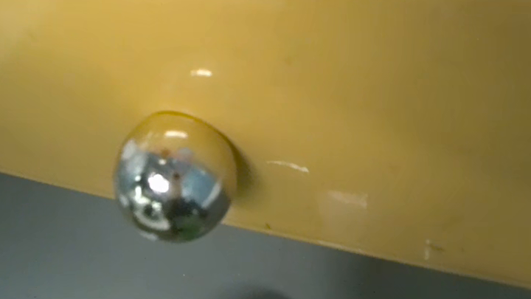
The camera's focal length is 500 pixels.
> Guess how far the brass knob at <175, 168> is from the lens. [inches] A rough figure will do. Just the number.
3
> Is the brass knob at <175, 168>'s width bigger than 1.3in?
no
